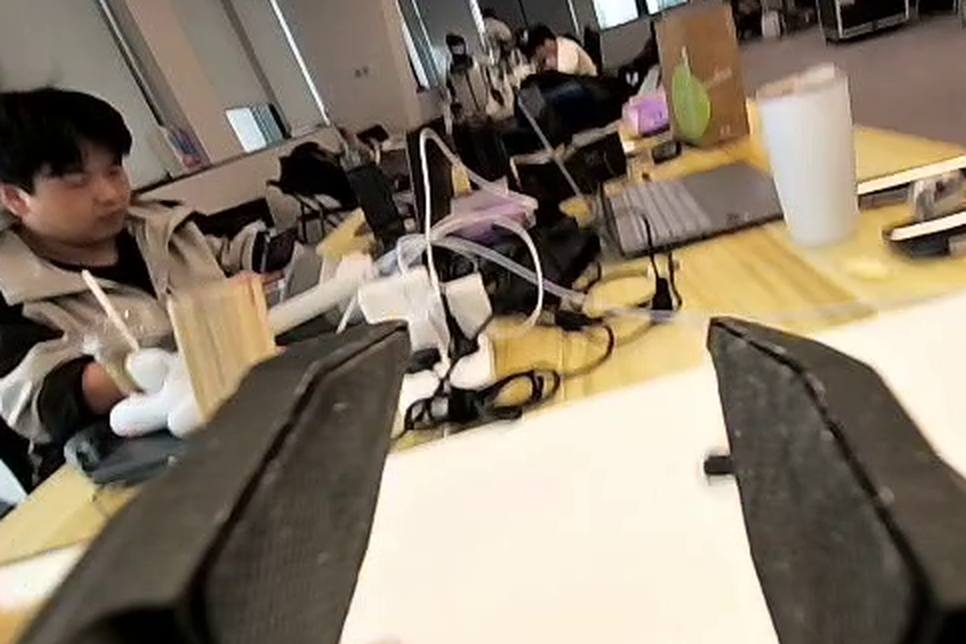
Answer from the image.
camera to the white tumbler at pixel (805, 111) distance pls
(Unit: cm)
Estimated at 59.8 centimeters.

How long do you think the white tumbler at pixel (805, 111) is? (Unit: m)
0.178 meters, roughly.

